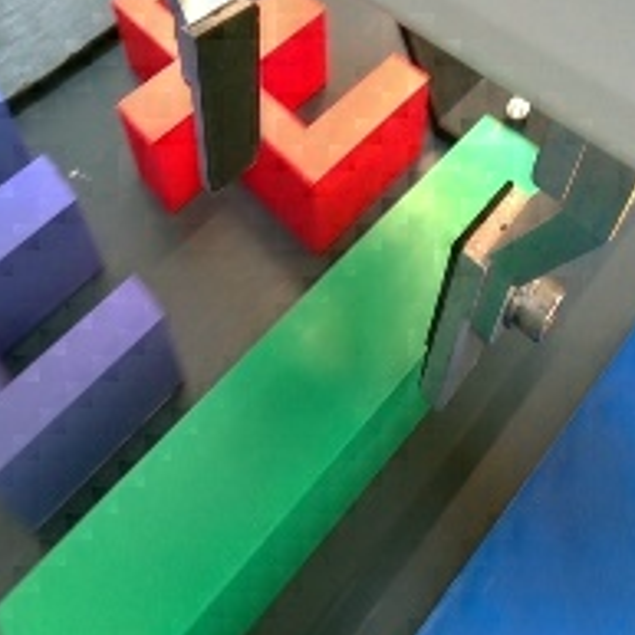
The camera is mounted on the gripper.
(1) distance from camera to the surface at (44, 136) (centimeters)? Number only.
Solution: 26.6
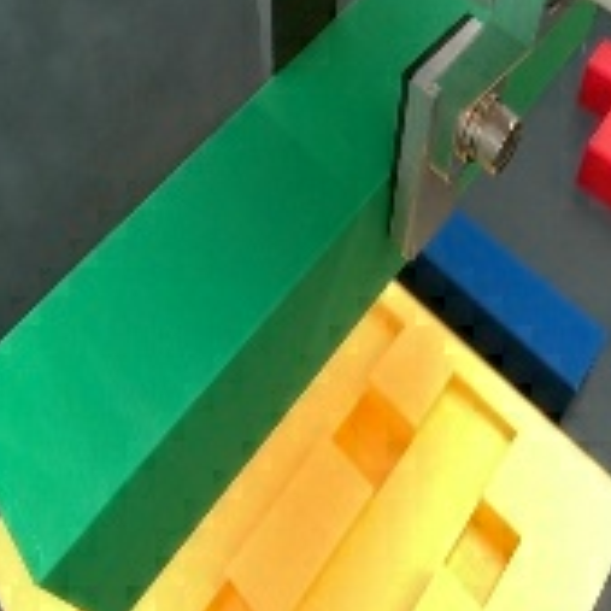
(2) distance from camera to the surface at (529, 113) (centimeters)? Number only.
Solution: 45.7
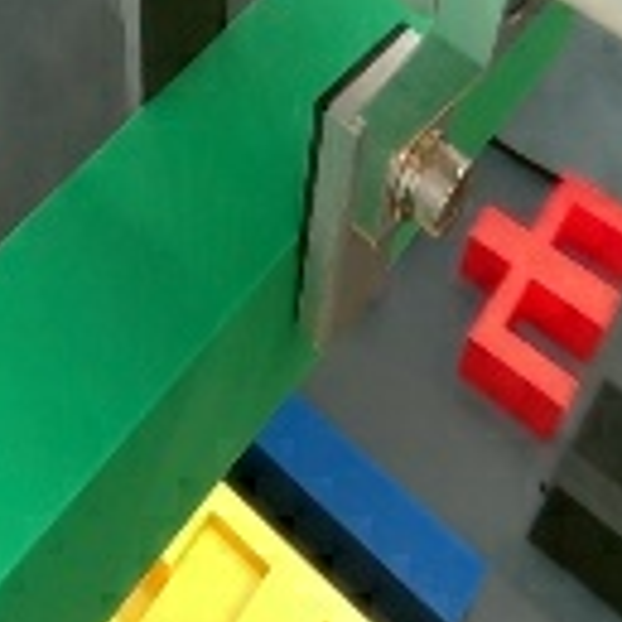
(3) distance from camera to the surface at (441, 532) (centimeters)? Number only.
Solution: 42.4
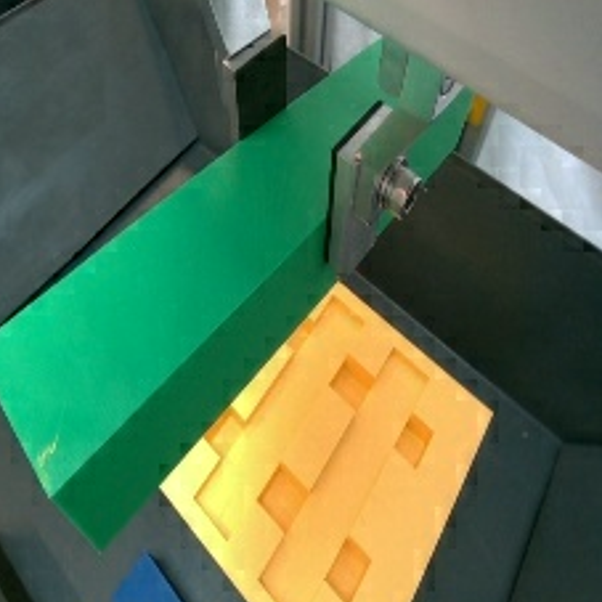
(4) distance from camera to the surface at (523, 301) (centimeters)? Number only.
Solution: 39.2
